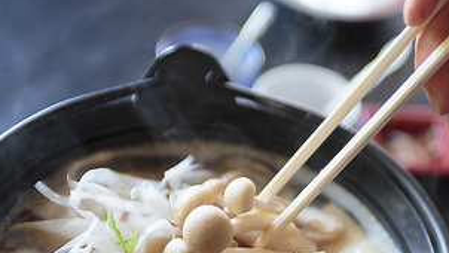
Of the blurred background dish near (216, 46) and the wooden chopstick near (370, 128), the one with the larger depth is the blurred background dish.
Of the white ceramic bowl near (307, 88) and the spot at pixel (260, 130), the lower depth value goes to the spot at pixel (260, 130).
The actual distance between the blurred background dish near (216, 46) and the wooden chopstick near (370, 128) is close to 31.7 cm.
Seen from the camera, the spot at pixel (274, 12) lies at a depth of 71.0 cm.
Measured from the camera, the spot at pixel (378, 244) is 43.0 cm away.
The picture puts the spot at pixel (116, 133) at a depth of 43.6 cm.
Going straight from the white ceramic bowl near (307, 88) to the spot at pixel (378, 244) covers 24.2 cm.
